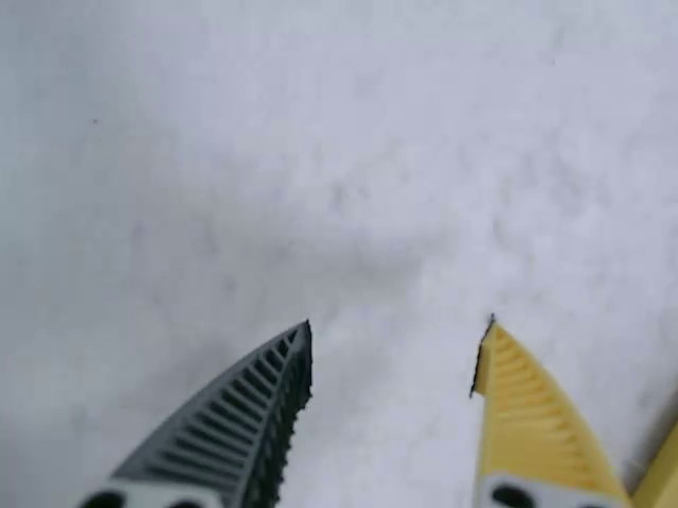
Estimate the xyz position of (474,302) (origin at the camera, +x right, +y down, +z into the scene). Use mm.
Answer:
(41, 14, 147)

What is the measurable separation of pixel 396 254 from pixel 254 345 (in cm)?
5.1

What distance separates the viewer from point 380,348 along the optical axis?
0.479 feet

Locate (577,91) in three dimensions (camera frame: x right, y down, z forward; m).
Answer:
(0.075, -0.052, 0.151)

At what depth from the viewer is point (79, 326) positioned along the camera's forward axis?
0.475 feet

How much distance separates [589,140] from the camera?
0.15m

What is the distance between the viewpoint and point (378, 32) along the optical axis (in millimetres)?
151

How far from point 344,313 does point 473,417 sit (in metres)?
0.05

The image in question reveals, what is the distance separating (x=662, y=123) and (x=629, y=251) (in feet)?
0.14

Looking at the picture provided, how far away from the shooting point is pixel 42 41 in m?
0.15

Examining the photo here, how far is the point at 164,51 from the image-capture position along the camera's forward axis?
0.15 m

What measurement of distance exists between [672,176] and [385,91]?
94mm

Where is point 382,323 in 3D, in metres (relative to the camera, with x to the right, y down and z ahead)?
(0.013, 0.021, 0.146)

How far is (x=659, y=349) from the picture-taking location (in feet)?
0.48

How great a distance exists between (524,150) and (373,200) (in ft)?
0.16

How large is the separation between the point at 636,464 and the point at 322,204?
4.89 inches

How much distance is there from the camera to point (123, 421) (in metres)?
0.14

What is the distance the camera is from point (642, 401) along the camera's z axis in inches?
5.78
